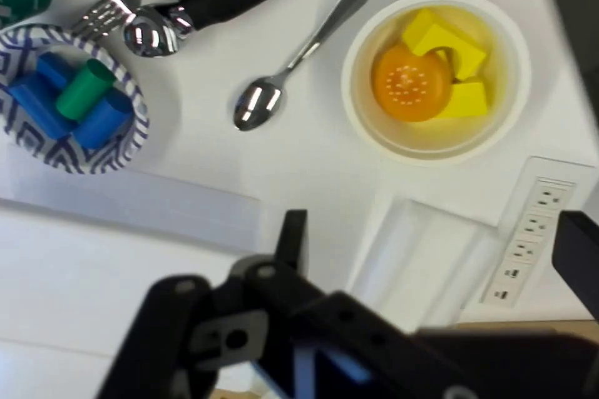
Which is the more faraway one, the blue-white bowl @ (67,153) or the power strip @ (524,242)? the power strip
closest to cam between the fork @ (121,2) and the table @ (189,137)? the fork
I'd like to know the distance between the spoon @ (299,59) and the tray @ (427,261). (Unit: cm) 30.1 centimetres
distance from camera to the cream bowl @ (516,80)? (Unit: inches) 15.8 inches
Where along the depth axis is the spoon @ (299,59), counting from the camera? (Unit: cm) 43.3 centimetres
